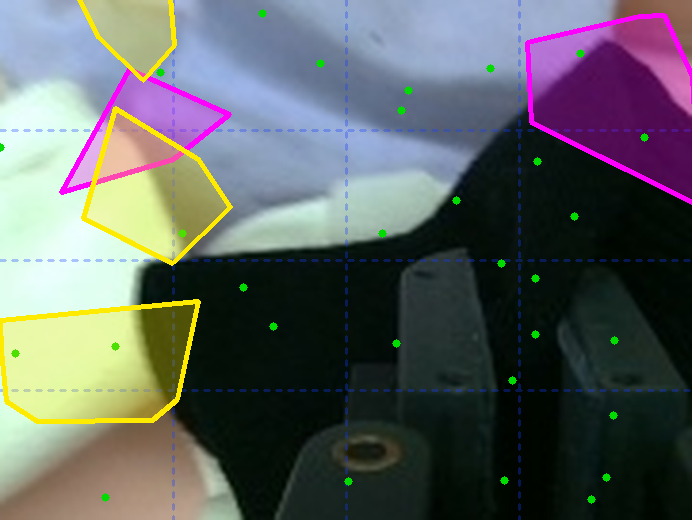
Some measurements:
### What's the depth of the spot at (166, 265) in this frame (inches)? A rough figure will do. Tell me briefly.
Roughly 5 inches.

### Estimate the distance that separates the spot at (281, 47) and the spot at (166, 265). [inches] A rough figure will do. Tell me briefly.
Close to 2 inches.

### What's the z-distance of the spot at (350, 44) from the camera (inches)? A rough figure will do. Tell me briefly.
Approximately 6 inches.

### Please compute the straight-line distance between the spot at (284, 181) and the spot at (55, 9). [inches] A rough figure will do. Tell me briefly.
My estimate is 2 inches.

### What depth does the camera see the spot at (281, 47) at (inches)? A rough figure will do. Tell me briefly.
It's 6 inches away.

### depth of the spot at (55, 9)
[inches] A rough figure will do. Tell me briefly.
I'd estimate 7 inches.

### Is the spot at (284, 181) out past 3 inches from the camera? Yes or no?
Yes

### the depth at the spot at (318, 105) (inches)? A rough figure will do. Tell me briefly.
Approximately 6 inches.

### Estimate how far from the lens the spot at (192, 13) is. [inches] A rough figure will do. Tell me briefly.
That's 7 inches.

